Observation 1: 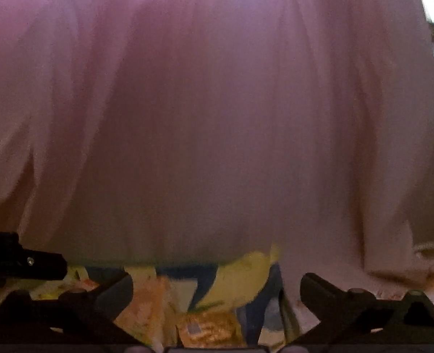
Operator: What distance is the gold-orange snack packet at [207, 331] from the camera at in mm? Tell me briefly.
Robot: It's roughly 221 millimeters from the lens.
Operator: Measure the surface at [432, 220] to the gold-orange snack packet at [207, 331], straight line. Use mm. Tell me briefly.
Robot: That's roughly 597 millimeters.
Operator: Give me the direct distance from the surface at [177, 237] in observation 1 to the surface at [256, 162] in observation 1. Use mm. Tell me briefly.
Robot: ~177 millimeters
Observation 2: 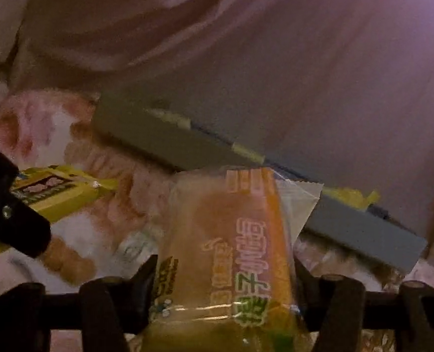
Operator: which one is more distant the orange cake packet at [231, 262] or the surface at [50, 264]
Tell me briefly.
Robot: The farther one is the surface at [50, 264].
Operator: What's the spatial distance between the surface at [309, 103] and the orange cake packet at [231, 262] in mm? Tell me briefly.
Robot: Roughly 526 millimeters.
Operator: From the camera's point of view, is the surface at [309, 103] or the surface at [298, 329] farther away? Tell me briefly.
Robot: The more distant is the surface at [309, 103].
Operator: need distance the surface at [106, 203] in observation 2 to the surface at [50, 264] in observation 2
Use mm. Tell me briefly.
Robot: 102 millimeters
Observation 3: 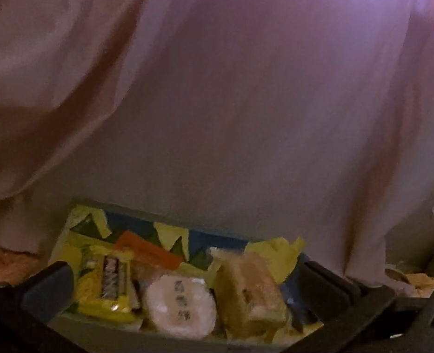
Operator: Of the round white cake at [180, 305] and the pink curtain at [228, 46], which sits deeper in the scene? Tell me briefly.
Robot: The more distant is the pink curtain.
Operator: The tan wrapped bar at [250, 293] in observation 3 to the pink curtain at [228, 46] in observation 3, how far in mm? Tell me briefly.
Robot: My estimate is 359 millimeters.
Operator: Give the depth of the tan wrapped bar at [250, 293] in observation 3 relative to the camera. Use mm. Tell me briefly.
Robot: Maybe 323 millimeters.
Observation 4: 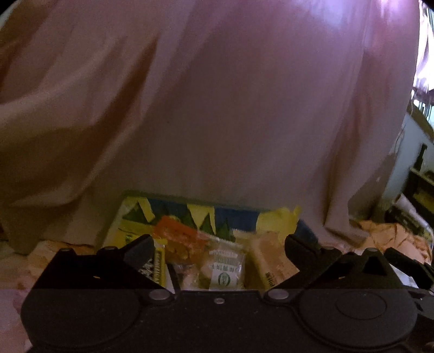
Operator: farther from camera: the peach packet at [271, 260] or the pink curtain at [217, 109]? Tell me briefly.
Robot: The pink curtain lies farther out.
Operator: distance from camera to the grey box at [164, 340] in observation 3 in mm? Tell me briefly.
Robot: Its depth is about 263 millimeters.
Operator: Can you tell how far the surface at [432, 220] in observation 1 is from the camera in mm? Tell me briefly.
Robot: I'd estimate 488 millimeters.
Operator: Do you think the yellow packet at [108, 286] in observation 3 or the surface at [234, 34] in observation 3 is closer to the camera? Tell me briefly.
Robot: The yellow packet at [108, 286] in observation 3 is nearer the lens.
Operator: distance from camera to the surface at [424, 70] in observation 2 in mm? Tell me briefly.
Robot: The camera is 548 millimeters from the surface at [424, 70] in observation 2.
